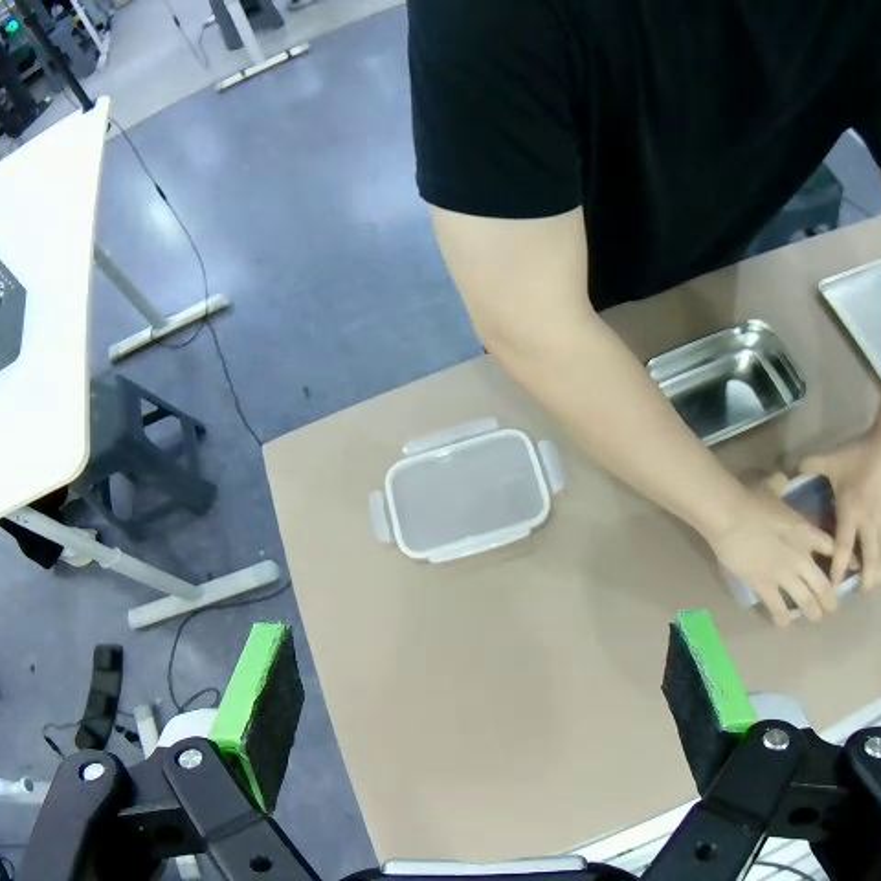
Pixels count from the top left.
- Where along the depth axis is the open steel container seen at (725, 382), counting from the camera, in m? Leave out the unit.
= 0.814
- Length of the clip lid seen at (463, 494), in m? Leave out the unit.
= 0.235
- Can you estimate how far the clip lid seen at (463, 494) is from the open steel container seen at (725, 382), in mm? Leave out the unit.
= 364
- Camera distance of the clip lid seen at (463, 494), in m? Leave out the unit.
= 0.796
